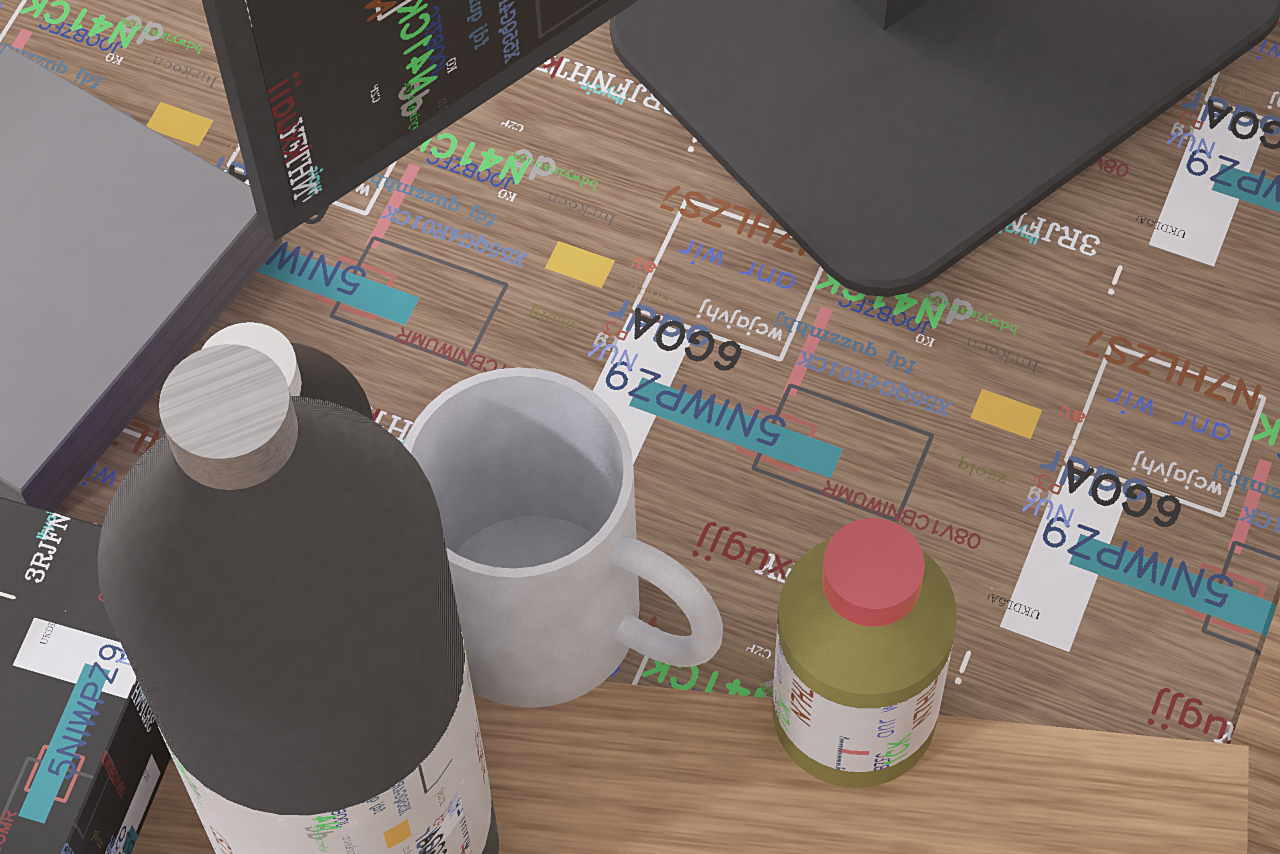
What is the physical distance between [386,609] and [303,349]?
0.680 feet

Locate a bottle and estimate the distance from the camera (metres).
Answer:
[295, 622], 0.680 metres

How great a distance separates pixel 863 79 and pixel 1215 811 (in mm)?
305

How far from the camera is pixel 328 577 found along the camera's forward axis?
0.679 metres

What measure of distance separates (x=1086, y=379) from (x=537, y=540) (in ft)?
0.672

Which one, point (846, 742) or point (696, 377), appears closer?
point (846, 742)

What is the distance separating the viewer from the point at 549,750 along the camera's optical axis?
0.935 m

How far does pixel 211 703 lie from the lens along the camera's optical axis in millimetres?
695

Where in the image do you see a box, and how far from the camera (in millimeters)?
(100, 272), 990 millimeters

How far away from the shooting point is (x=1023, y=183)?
1025mm

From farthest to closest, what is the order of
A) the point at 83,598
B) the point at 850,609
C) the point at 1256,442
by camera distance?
the point at 1256,442 → the point at 83,598 → the point at 850,609

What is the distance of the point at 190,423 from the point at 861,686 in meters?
0.284

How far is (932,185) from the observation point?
3.364 ft

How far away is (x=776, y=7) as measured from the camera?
3.490 ft

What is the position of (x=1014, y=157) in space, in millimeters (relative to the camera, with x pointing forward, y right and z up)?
(1030, 138, 99)

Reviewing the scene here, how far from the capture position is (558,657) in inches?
35.77

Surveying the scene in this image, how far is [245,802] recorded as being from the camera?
0.760 m

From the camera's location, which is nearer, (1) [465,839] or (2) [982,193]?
(1) [465,839]

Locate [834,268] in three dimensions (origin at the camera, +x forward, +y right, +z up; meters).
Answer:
(1.011, 0.070, 0.057)
